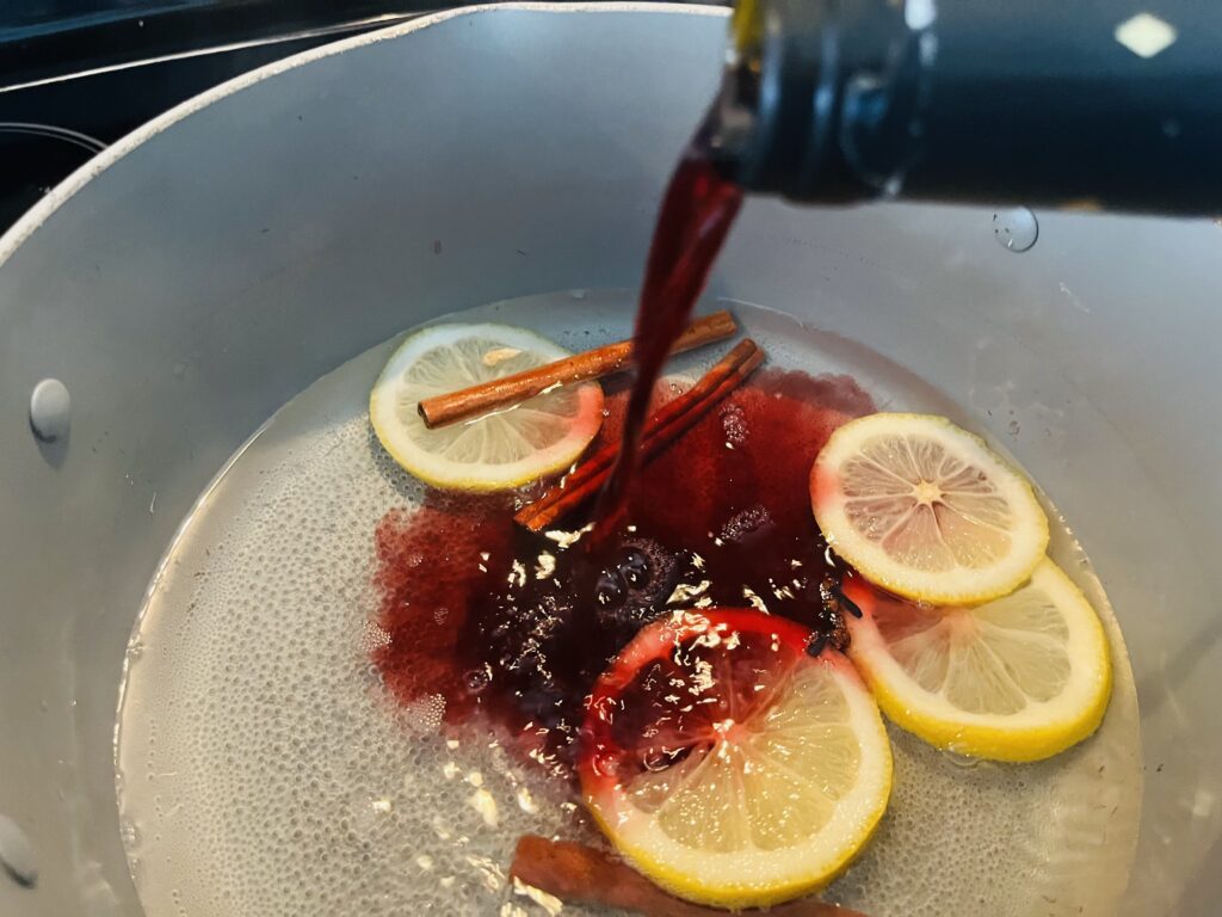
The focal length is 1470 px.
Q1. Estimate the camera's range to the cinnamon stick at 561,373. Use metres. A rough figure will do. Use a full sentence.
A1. In camera coordinates, the cinnamon stick at 561,373 has a depth of 0.36 m.

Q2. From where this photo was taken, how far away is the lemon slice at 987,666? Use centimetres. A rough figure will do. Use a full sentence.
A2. From the viewpoint of this photo, the lemon slice at 987,666 is 32 cm away.

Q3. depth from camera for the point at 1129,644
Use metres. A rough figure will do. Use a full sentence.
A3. Measured from the camera, the point at 1129,644 is 0.34 m away.

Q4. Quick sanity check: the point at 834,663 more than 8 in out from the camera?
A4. yes

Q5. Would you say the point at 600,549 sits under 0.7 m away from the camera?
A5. yes

